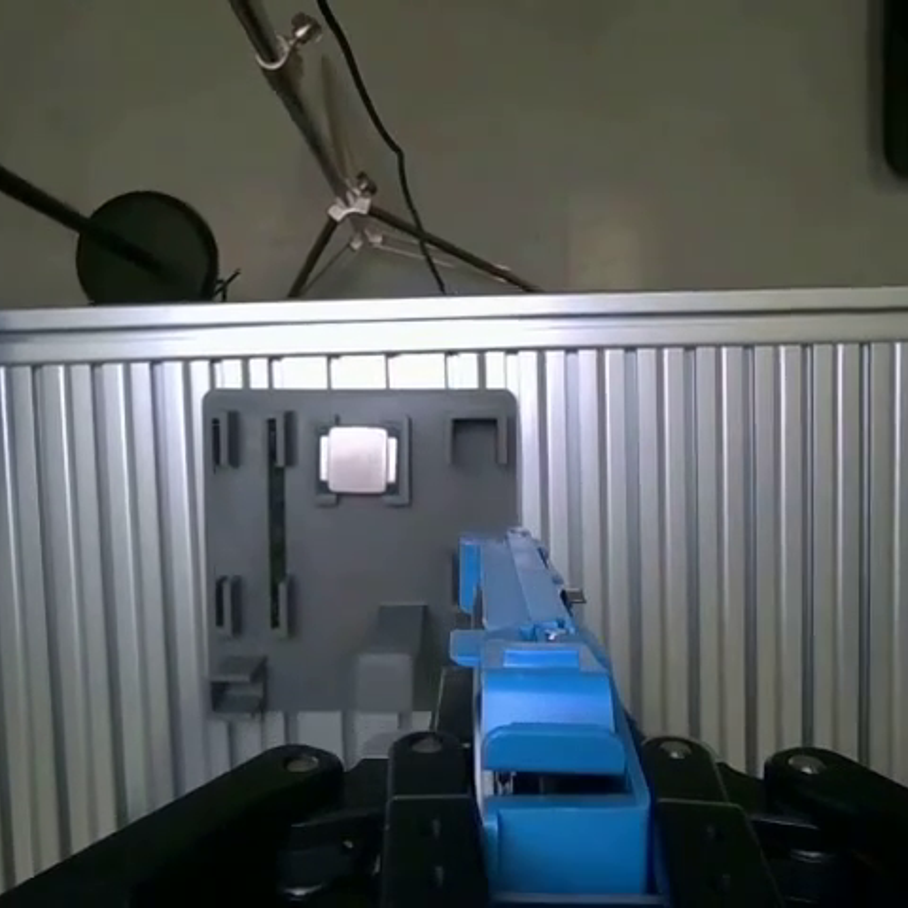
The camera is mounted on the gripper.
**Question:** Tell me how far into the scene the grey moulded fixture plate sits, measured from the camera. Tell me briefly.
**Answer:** In camera coordinates, the grey moulded fixture plate has a depth of 49.2cm.

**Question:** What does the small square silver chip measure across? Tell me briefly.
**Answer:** The small square silver chip is roughly 5.1cm across.

